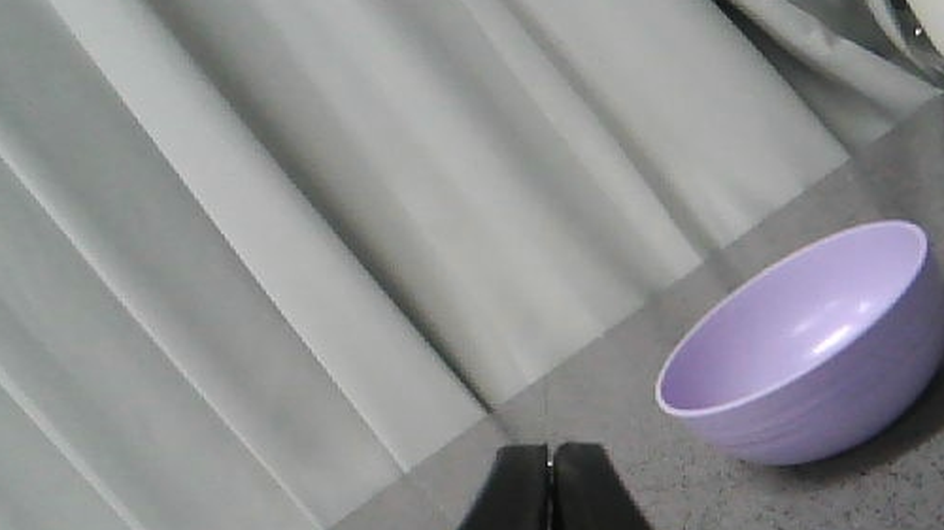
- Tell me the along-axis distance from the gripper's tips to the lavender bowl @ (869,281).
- About 30.1 centimetres.
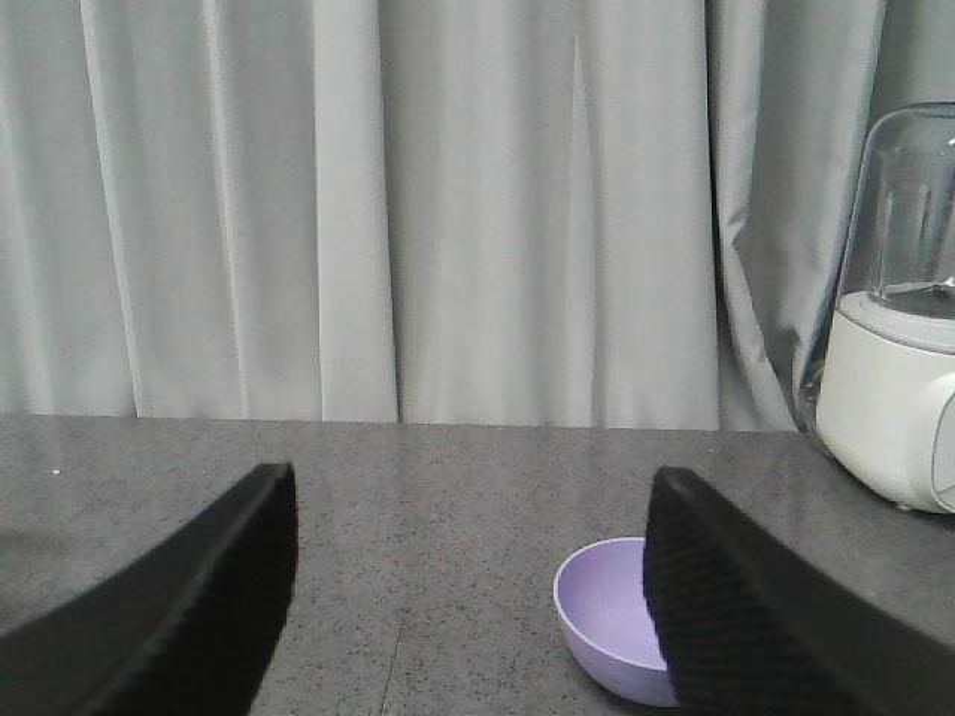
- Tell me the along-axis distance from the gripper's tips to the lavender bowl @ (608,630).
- About 30.7 centimetres.
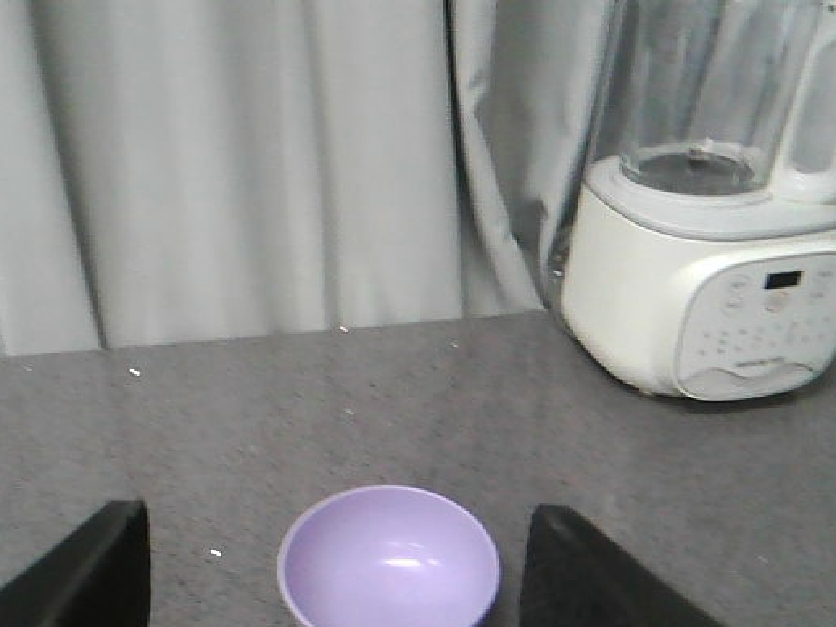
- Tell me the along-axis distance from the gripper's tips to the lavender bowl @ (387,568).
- About 34.7 centimetres.
